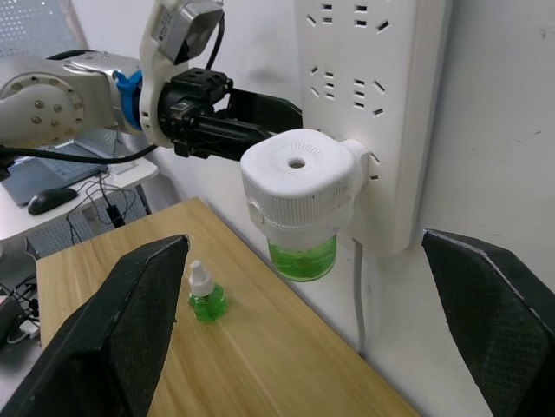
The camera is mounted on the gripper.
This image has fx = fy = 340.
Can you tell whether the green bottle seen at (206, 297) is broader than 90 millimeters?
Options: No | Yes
No
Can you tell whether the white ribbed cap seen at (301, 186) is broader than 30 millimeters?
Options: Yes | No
Yes
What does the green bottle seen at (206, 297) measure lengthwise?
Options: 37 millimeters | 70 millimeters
70 millimeters
